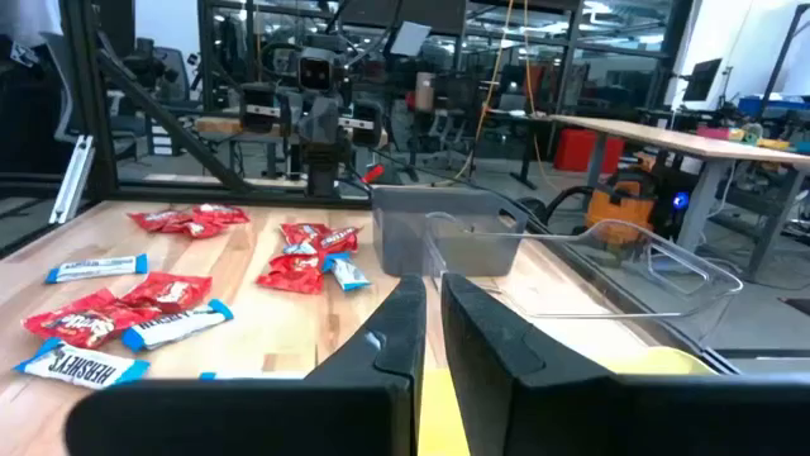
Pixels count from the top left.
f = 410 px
(1) Robot, how far forward along the approach axis is the crinkly red packet @ <170, 291> from your fingertips?
A: 0.159 metres B: 0.278 metres C: 0.091 metres
Solution: B
(2) My fingers vs the crinkly red packet @ <170, 291>: how far apart, left to right?
A: left by 0.253 metres B: right by 0.253 metres
Solution: A
